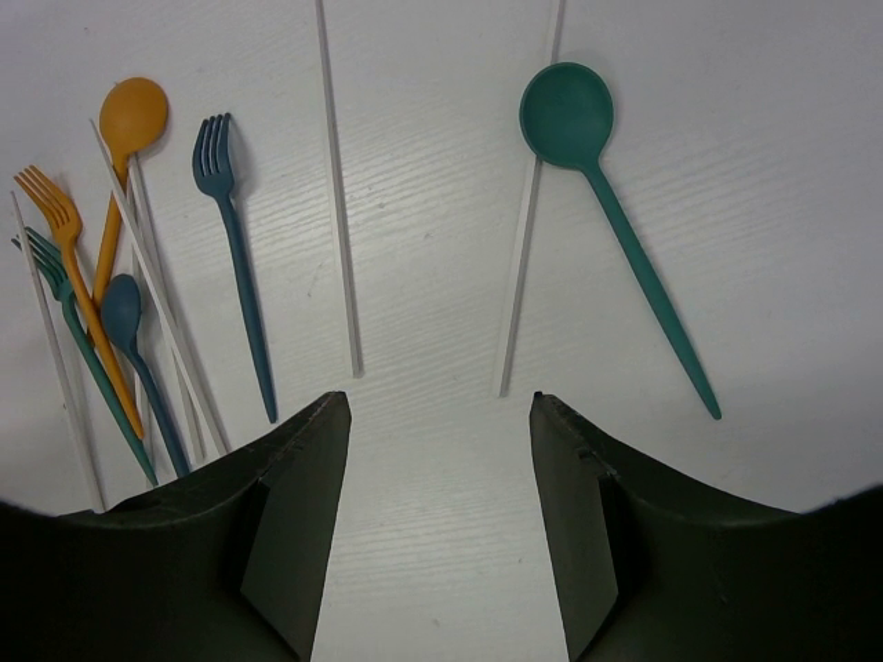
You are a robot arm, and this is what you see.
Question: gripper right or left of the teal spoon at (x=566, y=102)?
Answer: Left.

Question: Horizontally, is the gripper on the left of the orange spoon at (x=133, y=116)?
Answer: No.

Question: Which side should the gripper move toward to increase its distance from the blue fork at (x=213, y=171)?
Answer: Right.

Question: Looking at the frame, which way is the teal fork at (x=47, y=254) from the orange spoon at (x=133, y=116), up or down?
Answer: Down.

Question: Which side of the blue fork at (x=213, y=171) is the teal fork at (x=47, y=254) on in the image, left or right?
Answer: Left.

